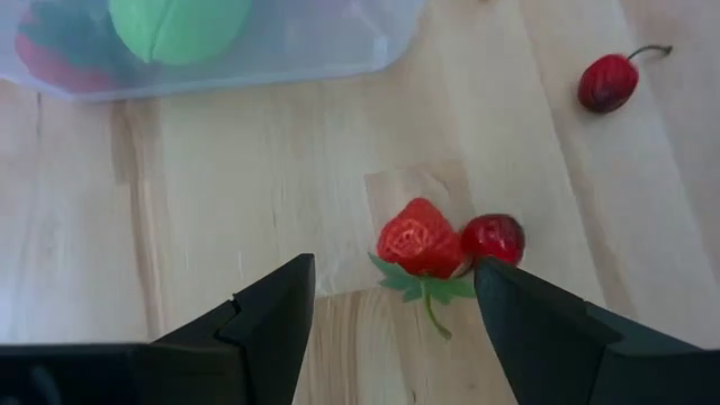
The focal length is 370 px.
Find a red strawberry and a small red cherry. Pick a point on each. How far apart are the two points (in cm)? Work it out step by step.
Red strawberry: at (419, 243), depth ≈ 12.7 cm
Small red cherry: at (493, 235), depth ≈ 13.6 cm
Offset across the image ≈ 2.9 cm
Depth offset = 13.6 − 12.7 = 0.9 cm
Distance = √(offset across the image² + depth offset²) = √(2.9² + 0.9²) = 3.0 cm
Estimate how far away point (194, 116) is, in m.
0.166
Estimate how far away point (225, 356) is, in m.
0.053
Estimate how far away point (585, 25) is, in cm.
16.9
